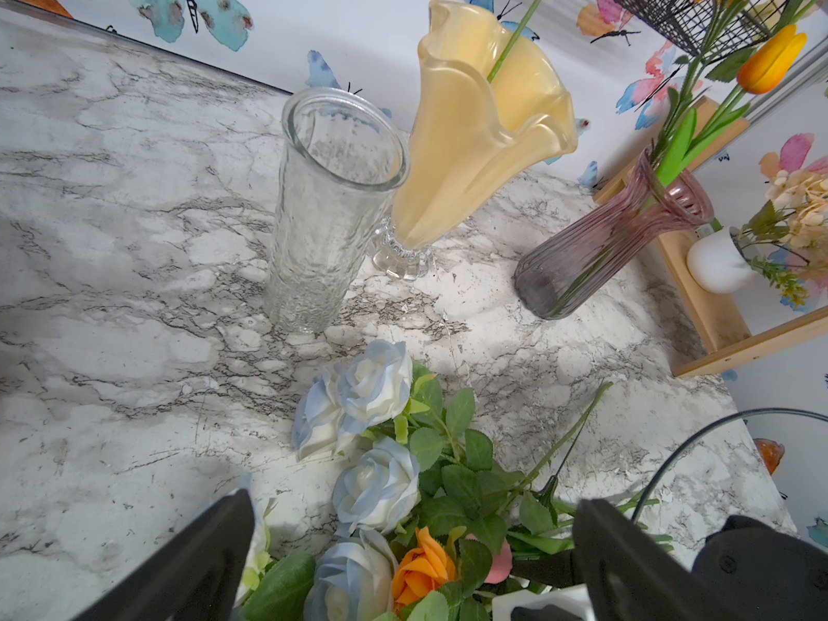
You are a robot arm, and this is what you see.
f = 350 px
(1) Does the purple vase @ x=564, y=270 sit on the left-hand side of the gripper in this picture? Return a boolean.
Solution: False
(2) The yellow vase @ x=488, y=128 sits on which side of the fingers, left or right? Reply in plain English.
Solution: Measured against the claw, the yellow vase @ x=488, y=128 lies right.
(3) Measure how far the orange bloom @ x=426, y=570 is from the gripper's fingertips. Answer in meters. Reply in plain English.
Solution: The gap from the gripper tips to the orange bloom @ x=426, y=570 is around 0.16 meters.
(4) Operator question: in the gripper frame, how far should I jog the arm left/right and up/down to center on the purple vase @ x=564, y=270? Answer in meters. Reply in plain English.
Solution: The in-plane displacement from the gripper axis to the purple vase @ x=564, y=270 amounts to 0.19 meters to the right and 0.06 meters down.
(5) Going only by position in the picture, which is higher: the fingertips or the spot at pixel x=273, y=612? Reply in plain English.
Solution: In the picture, the fingertips appear higher than the spot at pixel x=273, y=612.
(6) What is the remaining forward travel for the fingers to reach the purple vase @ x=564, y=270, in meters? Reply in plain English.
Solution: The gripper's remaining advance to be level with the purple vase @ x=564, y=270 is 0.34 meters.
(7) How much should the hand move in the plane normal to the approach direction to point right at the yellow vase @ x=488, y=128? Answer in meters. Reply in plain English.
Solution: The in-plane displacement from the gripper axis to the yellow vase @ x=488, y=128 amounts to 0.05 meters to the right and 0.09 meters up.
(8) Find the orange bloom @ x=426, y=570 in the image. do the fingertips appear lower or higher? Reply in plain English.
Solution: The fingertips are higher in the image.
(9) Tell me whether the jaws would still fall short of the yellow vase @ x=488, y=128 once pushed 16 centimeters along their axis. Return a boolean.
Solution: True
